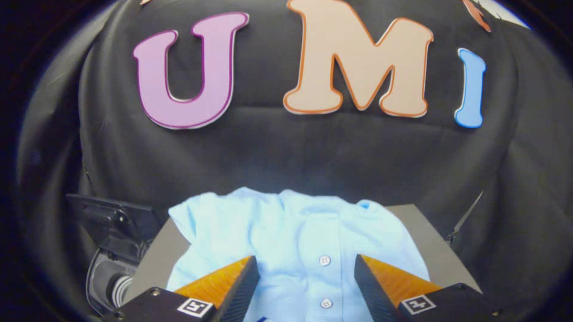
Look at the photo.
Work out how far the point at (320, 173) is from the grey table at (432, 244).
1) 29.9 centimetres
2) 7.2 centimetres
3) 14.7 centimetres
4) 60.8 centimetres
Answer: 1
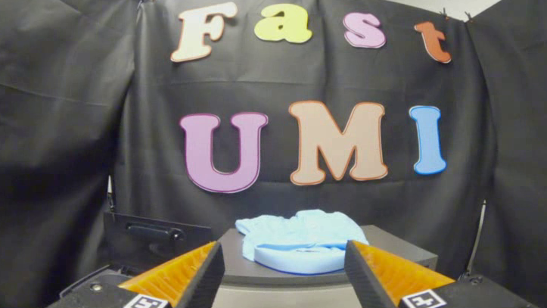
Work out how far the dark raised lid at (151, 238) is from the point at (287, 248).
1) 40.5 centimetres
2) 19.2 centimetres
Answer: 1
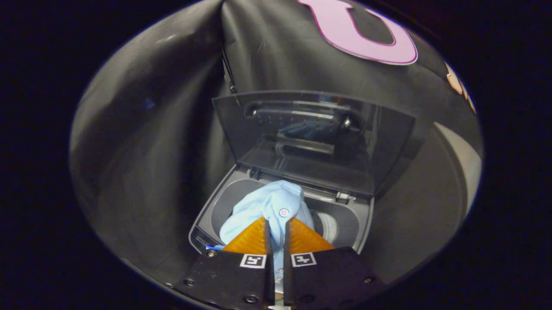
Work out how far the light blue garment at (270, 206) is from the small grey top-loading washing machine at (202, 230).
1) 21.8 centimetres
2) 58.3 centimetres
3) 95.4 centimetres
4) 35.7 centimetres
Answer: 1
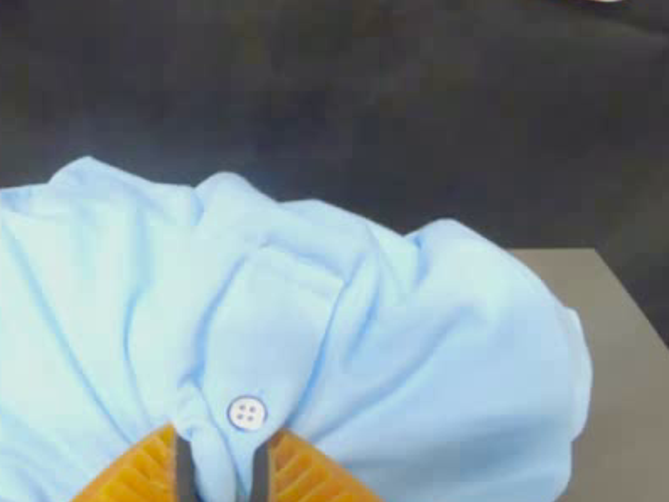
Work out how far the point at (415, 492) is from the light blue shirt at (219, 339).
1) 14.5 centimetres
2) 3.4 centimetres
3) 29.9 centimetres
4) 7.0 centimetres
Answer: 4
